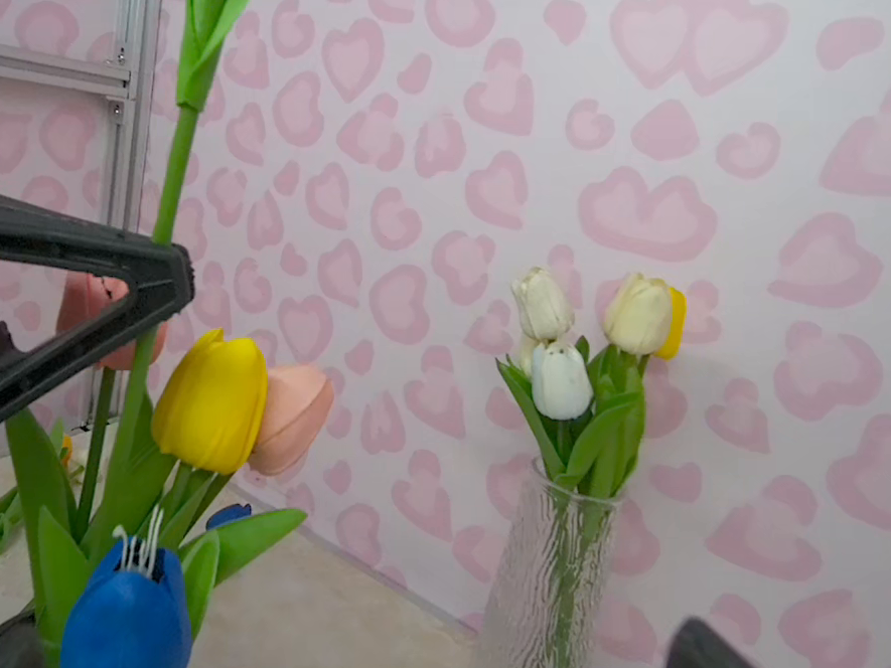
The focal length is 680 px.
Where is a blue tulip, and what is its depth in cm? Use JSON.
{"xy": [127, 632], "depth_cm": 16.5}
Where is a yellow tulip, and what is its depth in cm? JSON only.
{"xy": [207, 418], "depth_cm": 22.0}
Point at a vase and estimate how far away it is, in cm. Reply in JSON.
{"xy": [543, 607], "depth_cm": 45.4}
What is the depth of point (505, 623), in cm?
46.9
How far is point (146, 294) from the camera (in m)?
0.18
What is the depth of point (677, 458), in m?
0.53
